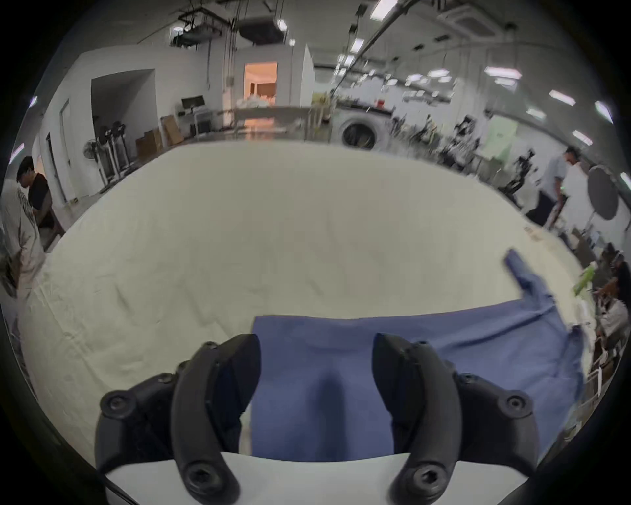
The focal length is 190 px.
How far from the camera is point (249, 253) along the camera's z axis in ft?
0.777

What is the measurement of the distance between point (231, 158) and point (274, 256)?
46.4 cm

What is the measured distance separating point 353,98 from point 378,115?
0.299 m

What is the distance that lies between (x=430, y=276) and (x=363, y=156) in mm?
577

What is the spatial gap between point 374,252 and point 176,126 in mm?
5949

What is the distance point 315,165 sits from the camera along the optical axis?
1.634 feet

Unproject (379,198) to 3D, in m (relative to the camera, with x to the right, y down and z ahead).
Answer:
(0.143, -0.122, 0.390)

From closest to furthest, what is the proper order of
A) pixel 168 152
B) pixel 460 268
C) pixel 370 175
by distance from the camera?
pixel 460 268 < pixel 370 175 < pixel 168 152

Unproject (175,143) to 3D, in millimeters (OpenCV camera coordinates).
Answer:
(-3702, -2883, 3394)

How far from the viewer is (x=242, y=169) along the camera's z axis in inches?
17.63

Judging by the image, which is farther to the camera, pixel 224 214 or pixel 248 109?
pixel 248 109

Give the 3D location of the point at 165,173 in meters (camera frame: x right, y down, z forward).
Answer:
(-0.486, -0.257, 0.434)

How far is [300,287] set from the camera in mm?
216

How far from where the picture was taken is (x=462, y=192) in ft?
1.837

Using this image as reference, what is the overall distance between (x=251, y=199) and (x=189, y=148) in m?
0.698

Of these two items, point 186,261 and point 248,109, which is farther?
point 248,109

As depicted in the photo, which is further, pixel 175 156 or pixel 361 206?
pixel 175 156

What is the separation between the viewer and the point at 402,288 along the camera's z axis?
0.224 meters

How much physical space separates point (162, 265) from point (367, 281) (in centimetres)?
28.3

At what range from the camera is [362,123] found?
5.022ft

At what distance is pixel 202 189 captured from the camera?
352 millimetres

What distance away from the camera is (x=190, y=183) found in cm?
37.5

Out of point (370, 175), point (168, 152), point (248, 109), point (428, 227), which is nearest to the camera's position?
point (428, 227)
